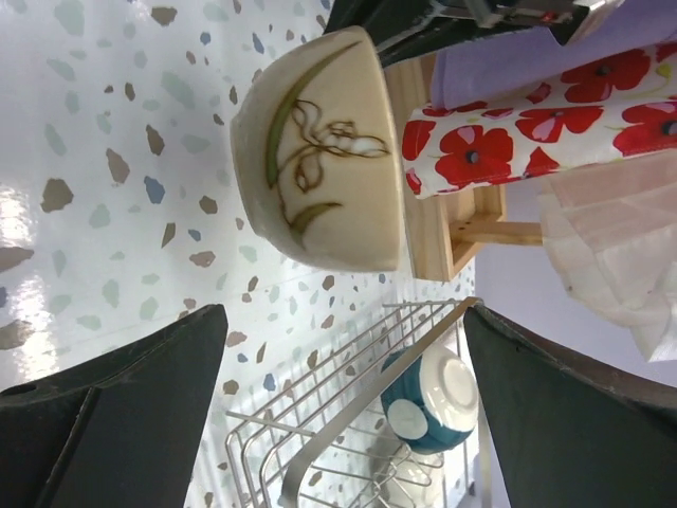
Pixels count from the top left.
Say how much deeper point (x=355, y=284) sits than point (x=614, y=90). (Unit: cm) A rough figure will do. 14cm.
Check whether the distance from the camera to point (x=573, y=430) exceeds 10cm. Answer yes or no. No.
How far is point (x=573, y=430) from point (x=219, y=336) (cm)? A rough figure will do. 11cm.
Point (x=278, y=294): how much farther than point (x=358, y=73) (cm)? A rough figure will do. 21cm.
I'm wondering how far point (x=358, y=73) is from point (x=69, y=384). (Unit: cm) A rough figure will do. 14cm.
